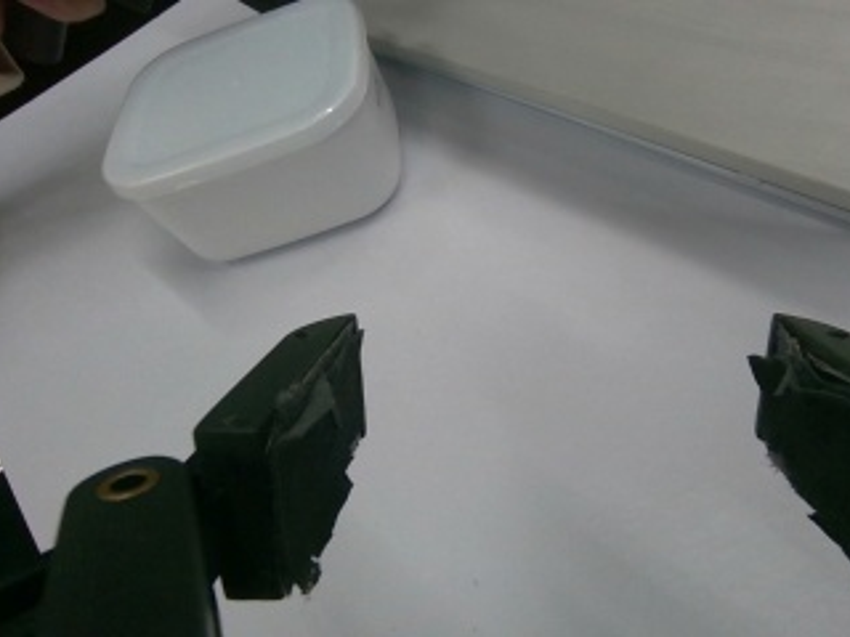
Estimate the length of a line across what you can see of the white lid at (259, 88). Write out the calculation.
True size ~ 12.6 cm
Endpoints: (110, 144), (364, 50)
Size in pixels = sqrt((364 - 110)**2 + (144 - 50)**2) = 271 px
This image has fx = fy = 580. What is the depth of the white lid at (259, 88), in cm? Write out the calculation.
Depth = focal length * true size / size in pixels = 580 * 12.6 / 271 = 27.0 cm
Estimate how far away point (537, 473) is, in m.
0.200
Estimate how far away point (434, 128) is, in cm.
31.5
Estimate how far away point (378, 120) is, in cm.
26.6
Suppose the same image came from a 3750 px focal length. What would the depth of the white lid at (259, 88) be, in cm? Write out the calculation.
Depth = focal length * true size / size in pixels = 3750 * 12.6 / 271 = 174.4 cm
